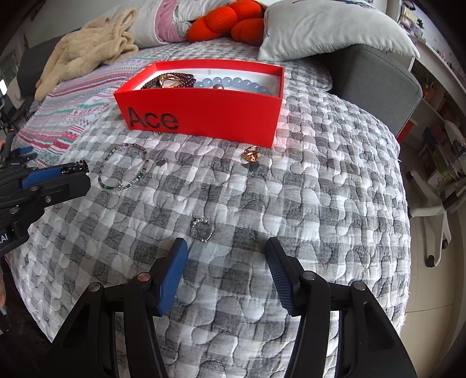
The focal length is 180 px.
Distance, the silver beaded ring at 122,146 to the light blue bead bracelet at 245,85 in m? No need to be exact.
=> 0.15 metres
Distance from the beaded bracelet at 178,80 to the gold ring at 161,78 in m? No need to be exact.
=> 0.02 metres
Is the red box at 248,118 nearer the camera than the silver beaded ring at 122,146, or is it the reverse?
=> the red box
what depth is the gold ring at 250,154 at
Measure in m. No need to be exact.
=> 0.16 metres
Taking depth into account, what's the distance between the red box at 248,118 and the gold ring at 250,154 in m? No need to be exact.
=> 0.03 metres
